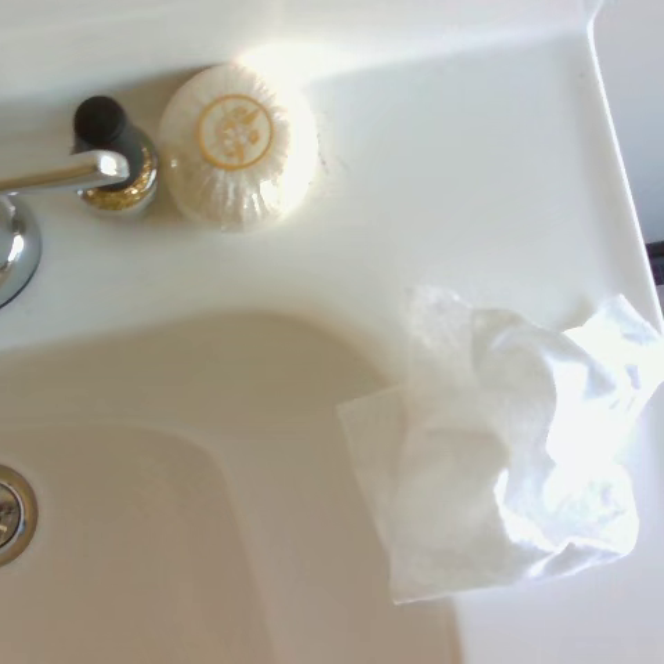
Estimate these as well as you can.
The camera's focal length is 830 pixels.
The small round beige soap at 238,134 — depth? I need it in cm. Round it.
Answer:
31 cm
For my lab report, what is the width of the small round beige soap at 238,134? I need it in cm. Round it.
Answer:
6 cm
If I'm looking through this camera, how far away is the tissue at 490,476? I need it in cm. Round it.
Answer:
28 cm
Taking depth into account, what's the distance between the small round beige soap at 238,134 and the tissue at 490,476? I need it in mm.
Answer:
151 mm
